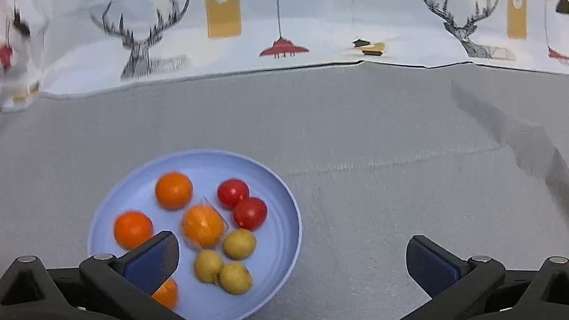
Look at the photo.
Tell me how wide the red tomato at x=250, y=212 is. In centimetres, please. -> 3.3 cm
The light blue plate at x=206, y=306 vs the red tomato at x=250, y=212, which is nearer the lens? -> the light blue plate
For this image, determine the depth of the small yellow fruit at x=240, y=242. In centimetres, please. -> 30.1 cm
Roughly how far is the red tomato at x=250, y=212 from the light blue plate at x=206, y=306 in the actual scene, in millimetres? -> 95 mm
